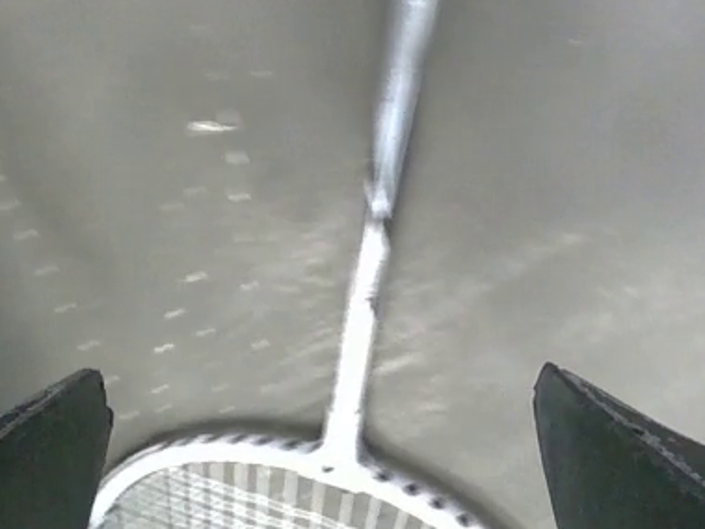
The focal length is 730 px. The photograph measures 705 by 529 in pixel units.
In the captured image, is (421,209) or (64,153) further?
(64,153)

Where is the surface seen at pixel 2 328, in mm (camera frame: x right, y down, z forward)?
(-128, 23, 263)

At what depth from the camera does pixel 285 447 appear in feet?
0.786

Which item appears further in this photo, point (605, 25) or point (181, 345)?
point (181, 345)

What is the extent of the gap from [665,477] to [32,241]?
211 mm

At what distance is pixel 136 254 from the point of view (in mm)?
230

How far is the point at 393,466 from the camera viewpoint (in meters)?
0.238

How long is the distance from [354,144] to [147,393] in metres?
0.123

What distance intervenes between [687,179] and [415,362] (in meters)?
0.089

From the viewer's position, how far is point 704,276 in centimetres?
18.1

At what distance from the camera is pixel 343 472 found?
23.7 cm

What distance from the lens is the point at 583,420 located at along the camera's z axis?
0.397ft

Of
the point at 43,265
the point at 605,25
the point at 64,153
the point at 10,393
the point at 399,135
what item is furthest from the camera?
the point at 10,393

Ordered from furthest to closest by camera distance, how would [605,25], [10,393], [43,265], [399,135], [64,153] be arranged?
[10,393] → [43,265] → [64,153] → [399,135] → [605,25]

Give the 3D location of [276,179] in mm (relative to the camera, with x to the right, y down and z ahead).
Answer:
(-21, -23, 203)

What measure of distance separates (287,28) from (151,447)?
15.8 cm

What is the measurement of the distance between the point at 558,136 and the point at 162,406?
16.2 centimetres

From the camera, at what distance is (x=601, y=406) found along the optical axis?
0.392 ft

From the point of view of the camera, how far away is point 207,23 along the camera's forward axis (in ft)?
0.621

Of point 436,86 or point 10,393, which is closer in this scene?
point 436,86

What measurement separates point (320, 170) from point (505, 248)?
5.3 cm

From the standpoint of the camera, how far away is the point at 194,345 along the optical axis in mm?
239

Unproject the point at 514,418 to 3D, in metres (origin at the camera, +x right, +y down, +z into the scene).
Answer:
(0.048, 0.046, 0.216)
